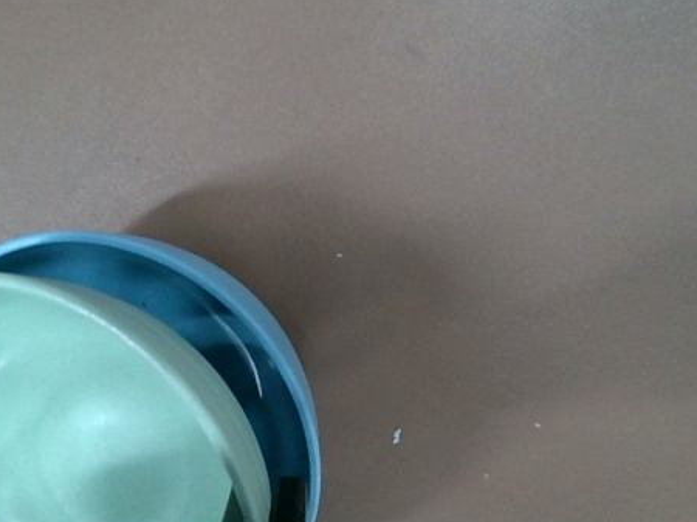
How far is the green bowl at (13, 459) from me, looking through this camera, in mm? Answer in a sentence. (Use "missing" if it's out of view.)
That's 167 mm.
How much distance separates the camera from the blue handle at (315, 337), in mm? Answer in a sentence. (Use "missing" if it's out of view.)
missing
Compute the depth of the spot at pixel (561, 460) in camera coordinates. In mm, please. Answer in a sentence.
I'd say 206 mm.
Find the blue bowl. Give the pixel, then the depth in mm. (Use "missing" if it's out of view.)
(251, 366), 182 mm
